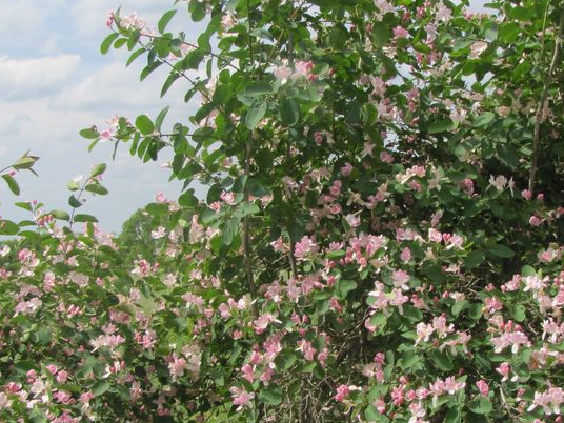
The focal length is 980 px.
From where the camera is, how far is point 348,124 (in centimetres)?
255

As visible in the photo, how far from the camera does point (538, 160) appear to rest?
2644 mm

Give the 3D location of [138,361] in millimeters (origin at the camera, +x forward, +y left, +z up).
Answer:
(2655, 384, -404)

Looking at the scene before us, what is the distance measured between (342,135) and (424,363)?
2.41ft

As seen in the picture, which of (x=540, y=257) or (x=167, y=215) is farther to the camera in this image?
(x=167, y=215)

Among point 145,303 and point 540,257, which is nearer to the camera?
point 540,257

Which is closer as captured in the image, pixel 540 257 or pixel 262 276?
pixel 540 257

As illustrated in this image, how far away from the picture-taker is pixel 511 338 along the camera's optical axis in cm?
209

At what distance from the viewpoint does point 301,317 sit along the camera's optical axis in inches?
97.3

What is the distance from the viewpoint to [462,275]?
238 centimetres

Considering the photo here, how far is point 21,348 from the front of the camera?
271 cm

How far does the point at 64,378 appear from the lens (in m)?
2.43

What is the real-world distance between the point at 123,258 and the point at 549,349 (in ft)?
4.27

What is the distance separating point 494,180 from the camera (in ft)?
8.02

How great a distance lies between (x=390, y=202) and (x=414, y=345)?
501 millimetres

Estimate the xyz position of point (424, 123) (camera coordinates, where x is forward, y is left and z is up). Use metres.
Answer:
(2.61, -0.38, 0.23)

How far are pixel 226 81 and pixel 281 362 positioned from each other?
714 millimetres

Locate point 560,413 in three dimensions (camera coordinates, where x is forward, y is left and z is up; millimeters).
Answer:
(1980, -577, -418)

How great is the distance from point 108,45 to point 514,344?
4.19 ft

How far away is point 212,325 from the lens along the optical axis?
2644 millimetres

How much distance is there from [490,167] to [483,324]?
491 mm
